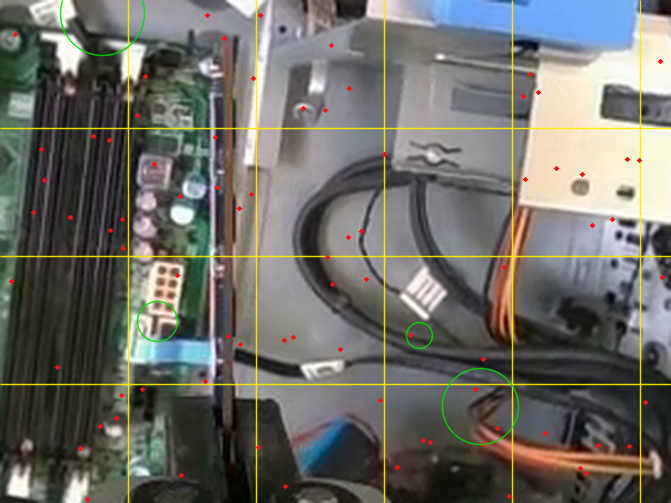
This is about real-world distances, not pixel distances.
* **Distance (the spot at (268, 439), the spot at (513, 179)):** 7.5 inches.
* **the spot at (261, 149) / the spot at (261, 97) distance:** 0.7 inches.
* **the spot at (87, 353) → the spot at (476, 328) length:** 5.7 inches.
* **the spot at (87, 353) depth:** 13.5 inches.
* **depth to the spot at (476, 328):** 15.2 inches.
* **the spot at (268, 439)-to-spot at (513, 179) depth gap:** 6.7 inches.
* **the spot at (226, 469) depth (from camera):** 6.0 inches.
